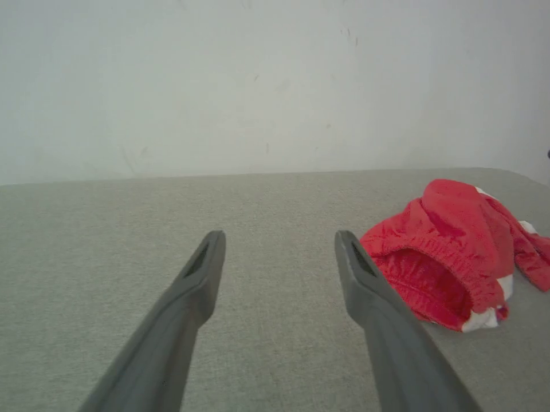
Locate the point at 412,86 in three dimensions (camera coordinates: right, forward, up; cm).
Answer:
(28.5, 56.4, 24.8)

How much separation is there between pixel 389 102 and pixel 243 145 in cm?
31.5

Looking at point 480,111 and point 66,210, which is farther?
point 480,111

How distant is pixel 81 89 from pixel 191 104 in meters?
0.170

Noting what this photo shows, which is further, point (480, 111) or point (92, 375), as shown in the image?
point (480, 111)

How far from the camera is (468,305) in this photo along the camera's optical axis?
18.5 cm

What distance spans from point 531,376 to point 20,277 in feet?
1.327

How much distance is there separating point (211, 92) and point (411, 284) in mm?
443

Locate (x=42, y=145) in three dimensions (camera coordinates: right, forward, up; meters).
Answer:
(-0.399, 0.495, 0.104)

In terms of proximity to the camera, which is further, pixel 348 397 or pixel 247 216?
pixel 247 216

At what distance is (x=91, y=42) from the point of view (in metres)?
0.426

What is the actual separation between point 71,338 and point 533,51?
3.002 feet

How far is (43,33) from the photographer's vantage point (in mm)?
407

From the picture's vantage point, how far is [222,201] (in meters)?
0.358

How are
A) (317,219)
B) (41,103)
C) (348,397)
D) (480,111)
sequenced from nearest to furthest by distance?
1. (348,397)
2. (317,219)
3. (41,103)
4. (480,111)

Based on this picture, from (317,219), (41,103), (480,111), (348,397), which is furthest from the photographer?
(480,111)

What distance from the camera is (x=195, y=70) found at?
1.558 feet

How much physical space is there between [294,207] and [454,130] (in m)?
0.533

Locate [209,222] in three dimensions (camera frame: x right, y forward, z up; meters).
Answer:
(-0.070, 0.313, -0.019)

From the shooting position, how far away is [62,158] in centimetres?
51.3

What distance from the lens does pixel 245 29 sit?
45.3cm

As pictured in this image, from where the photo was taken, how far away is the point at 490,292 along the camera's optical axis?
0.605 ft

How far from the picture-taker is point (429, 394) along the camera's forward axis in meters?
0.049
